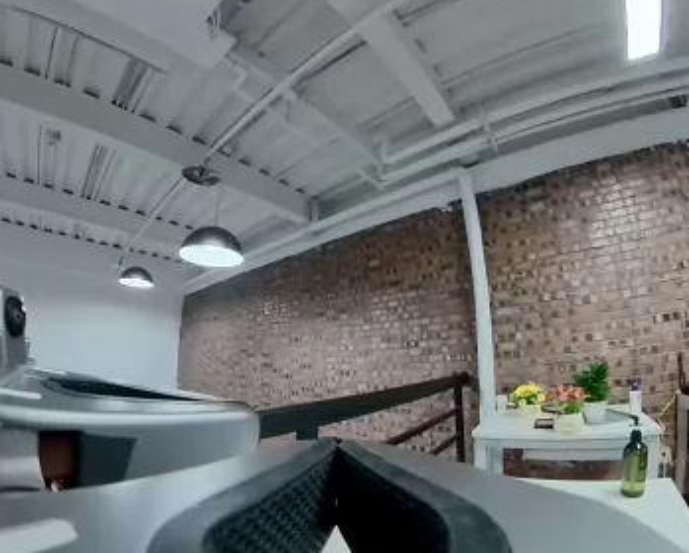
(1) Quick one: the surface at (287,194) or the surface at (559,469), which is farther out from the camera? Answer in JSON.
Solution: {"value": "surface at (287,194)"}
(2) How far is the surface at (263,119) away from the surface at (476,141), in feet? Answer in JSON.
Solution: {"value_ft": 5.5}
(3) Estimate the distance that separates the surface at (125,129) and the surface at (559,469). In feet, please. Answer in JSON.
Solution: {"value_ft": 13.0}
